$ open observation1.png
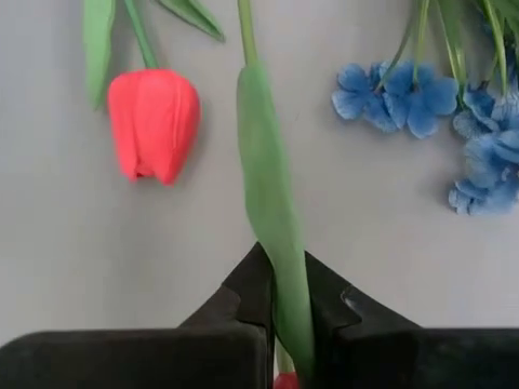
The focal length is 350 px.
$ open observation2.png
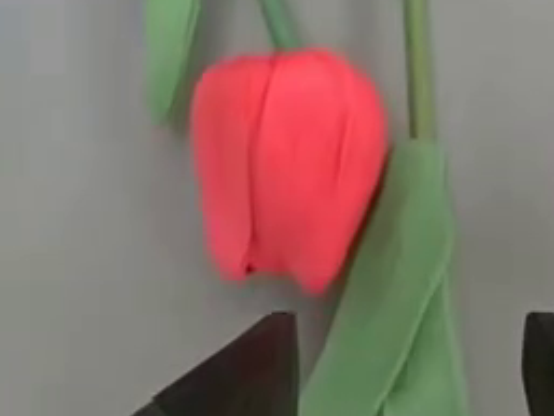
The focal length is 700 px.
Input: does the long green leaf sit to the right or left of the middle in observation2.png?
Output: Right.
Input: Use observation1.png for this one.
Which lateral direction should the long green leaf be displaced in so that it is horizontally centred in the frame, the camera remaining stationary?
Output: Right.
